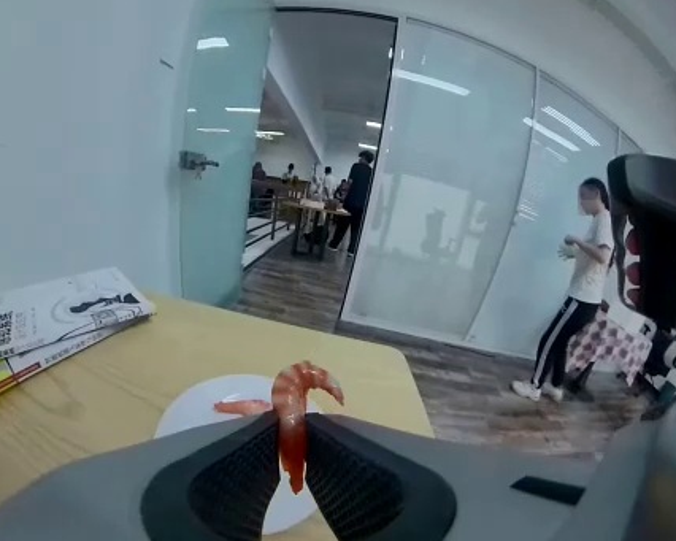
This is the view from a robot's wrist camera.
The distance of the spot at (200,138) from the plate @ (197,413) is about 1.2m.
Between the plate @ (197,413) and the spot at (200,138), the greater distance from the camera belongs to the spot at (200,138).
The depth gap between the spot at (500,414) and the farther spot at (454,186) is 0.4m.
Behind the spot at (153,168), at a greater camera distance, sits the spot at (487,395), by 0.6m.
